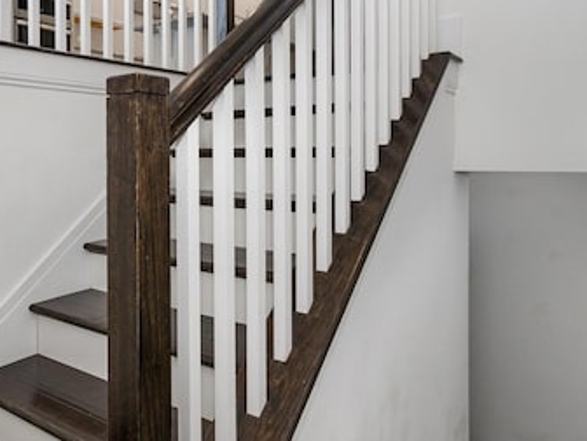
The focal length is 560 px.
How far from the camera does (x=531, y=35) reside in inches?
82.7

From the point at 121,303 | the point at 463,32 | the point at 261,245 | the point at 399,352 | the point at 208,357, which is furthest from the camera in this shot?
the point at 463,32

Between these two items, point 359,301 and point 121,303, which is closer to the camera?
point 121,303

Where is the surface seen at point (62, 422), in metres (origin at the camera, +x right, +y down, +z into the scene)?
(-0.61, 0.53, 1.44)

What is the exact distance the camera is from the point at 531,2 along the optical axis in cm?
209

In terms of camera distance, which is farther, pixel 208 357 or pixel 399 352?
pixel 399 352

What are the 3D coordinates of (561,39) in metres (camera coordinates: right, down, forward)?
(0.91, -0.64, 2.06)

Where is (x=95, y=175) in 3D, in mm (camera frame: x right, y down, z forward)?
(-784, -175, 2098)

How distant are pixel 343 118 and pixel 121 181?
2.45ft

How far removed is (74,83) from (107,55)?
0.24 meters

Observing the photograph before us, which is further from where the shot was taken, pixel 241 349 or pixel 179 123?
pixel 241 349

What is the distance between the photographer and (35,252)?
188cm

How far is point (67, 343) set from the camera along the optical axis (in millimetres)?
1772

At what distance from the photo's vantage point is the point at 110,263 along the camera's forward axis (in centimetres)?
86

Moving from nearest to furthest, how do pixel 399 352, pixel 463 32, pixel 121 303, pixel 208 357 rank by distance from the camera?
pixel 121 303 → pixel 208 357 → pixel 399 352 → pixel 463 32

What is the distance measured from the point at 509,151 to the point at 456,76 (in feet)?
1.11

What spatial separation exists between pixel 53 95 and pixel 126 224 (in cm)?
132

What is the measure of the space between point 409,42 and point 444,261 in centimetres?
80

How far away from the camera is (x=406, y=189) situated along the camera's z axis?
1.80m

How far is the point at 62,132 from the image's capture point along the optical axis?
1961mm

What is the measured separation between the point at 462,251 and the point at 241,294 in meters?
1.15

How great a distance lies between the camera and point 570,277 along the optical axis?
132 inches

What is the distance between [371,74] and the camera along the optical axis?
62.5 inches
